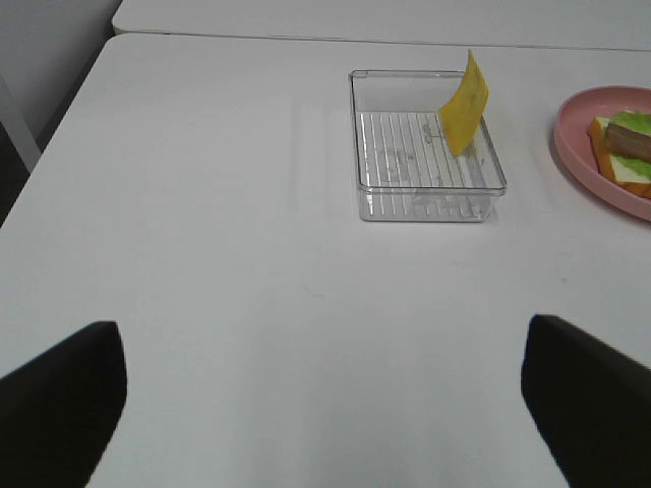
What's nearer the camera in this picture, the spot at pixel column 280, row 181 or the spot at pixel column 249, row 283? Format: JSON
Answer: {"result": "spot at pixel column 249, row 283"}
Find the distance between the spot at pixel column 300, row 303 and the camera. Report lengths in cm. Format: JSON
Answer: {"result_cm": 41.5}
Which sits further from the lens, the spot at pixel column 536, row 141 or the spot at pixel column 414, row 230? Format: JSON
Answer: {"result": "spot at pixel column 536, row 141"}
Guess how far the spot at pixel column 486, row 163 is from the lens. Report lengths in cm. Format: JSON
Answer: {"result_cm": 48.8}
